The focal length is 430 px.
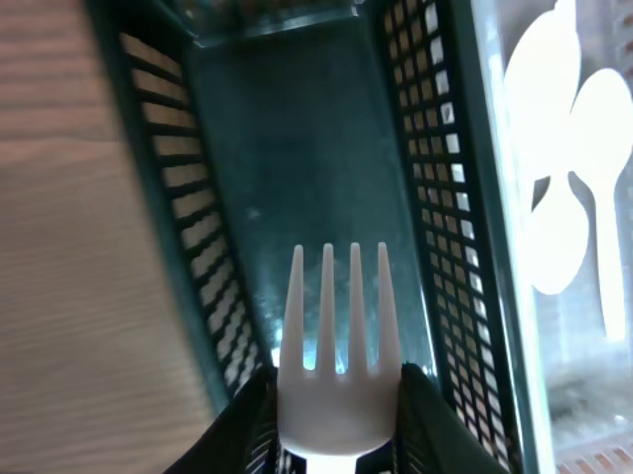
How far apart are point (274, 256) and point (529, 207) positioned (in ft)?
0.491

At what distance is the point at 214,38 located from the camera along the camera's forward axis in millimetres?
218

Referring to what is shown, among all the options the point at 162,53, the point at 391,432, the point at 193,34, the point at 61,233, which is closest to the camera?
the point at 391,432

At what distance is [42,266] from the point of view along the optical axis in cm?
23.8

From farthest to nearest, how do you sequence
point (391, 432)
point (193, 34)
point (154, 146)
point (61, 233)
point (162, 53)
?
point (61, 233) → point (193, 34) → point (162, 53) → point (154, 146) → point (391, 432)

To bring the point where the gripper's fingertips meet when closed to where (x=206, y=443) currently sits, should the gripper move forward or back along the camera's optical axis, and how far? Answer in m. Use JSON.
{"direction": "back", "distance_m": 0.033}

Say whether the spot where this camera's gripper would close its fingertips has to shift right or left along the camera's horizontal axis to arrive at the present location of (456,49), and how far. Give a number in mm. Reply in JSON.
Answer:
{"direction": "right", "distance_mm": 48}

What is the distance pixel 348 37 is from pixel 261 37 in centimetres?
4.5

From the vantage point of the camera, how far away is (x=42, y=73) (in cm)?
22.0

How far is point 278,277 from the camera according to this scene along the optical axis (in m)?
0.243

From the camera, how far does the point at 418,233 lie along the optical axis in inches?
9.44

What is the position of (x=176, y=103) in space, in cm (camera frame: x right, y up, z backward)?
(-6.2, 6.0, -19.2)

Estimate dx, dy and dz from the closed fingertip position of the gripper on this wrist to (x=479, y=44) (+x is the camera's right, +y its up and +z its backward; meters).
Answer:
(0.055, 0.102, -0.053)

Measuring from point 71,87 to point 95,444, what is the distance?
0.204 m

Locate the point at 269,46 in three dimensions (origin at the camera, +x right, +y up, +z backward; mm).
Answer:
(-24, 98, -221)

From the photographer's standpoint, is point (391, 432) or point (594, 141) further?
point (594, 141)

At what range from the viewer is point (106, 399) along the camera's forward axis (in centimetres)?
25.4

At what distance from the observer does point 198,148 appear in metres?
0.214

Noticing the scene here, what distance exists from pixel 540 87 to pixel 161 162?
0.652 ft

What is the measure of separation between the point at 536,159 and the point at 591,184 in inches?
1.58

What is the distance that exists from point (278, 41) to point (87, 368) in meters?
0.211

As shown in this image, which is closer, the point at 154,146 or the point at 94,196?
the point at 154,146

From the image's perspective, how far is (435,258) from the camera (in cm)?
22.5

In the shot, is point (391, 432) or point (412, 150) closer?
point (391, 432)

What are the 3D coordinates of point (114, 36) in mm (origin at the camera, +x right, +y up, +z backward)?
(-68, 67, -145)

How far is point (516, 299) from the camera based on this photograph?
16.7 cm

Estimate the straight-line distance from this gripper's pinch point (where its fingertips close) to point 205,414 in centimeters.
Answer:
19.4
